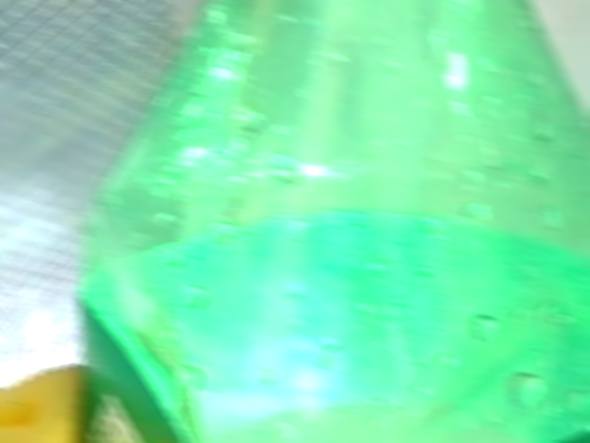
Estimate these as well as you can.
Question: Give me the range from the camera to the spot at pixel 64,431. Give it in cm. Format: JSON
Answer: {"result_cm": 8.0}

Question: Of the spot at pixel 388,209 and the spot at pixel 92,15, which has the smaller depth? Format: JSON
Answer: {"result": "spot at pixel 388,209"}

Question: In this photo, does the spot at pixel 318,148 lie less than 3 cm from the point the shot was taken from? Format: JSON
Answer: {"result": false}

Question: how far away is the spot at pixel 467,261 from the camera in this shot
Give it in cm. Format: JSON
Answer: {"result_cm": 6.5}

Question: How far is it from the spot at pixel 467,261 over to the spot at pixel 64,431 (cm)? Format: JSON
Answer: {"result_cm": 4.1}

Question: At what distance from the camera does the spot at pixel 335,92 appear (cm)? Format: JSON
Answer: {"result_cm": 6.5}

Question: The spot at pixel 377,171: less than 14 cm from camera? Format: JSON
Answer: {"result": true}

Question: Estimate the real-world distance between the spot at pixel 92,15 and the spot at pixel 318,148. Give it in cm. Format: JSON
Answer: {"result_cm": 11.8}

